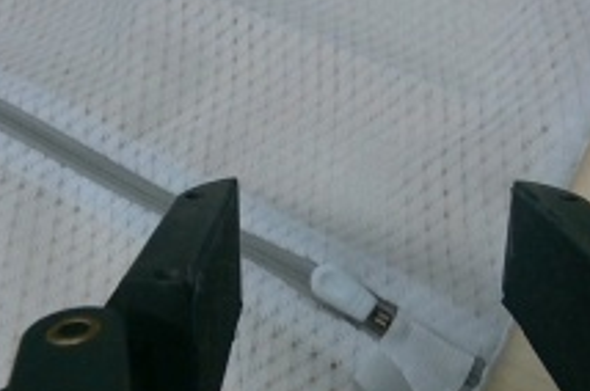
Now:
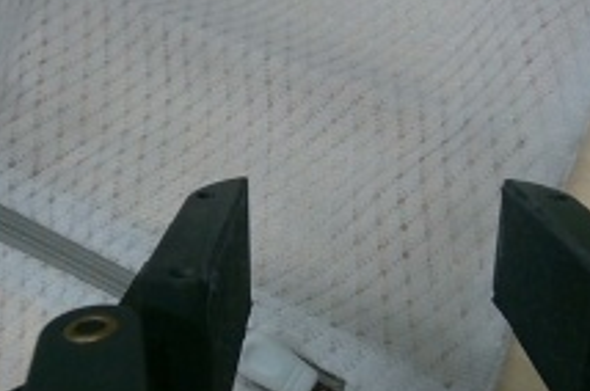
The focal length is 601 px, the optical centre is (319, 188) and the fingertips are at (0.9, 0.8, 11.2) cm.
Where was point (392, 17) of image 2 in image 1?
[440, 22]
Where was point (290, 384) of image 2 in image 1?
[355, 306]
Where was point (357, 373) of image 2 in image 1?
[407, 301]
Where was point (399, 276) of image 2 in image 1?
[440, 232]
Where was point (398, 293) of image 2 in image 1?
[439, 244]
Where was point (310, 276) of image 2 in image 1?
[368, 228]
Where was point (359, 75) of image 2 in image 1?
[412, 69]
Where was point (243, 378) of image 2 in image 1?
[315, 302]
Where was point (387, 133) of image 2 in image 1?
[434, 117]
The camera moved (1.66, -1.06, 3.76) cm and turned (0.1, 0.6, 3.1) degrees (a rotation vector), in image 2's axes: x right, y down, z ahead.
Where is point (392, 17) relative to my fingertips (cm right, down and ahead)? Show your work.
Same point in image 1: (440, 22)
Lens distortion: small
With the camera's turn undone = (440, 22) rotated by (-0.1, -0.6, -3.1) degrees = (424, 17)
Parallax in x = 424 − 392 = 32 px
Pixels from centre = 424 − 319 = 105 px
Depth = (focal length × move right − pixels from centre × move ahead) ÷ parallax = (601 × 1.66 − 105 × 3.76) ÷ 32 = (997.66 − 394.8) ÷ 32 = 602.86 ÷ 32 = 18.8 cm
Right of the camera = (x − centre x) × depth ÷ focal length = (392 − 319) × 18.8 ÷ 601 = 2.3 cm
Down from the camera = (y − centre y) × depth ÷ focal length = (17 − 188) × 18.8 ÷ 601 = -5.3 cm
From the fingertips = (right, down, depth) − fingertips = (2.3, -5.3, 18.8) − (0.9, 0.8, 11.2) = (1.4, -6.1, 7.6) cm
Between the fingers? no
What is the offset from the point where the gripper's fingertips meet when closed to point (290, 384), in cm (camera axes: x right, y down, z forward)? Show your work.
Same point in image 1: (355, 306)
Lens distortion: small
With the camera's turn undone = (355, 306) rotated by (-0.1, -0.6, -3.1) degrees = (355, 305)
Parallax in y = 305 − 384 = -79 px
Pixels from centre = 305 − 188 = 117 px
Depth = (focal length × move down − pixels from centre × move ahead) ÷ parallax = (601 × (-1.06) − 117 × 3.76) ÷ (-79) = (-637.06 − 439.92) ÷ (-79) = -1076.98 ÷ (-79) = 13.6 cm
Right of the camera = (x − centre x) × depth ÷ focal length = (290 − 319) × 13.6 ÷ 601 = -0.7 cm
Down from the camera = (y − centre y) × depth ÷ focal length = (384 − 188) × 13.6 ÷ 601 = 4.4 cm
From the fingertips = (right, down, depth) − fingertips = (-0.7, 4.4, 13.6) − (0.9, 0.8, 11.2) = (-1.6, 3.6, 2.4) cm
Between the fingers? no
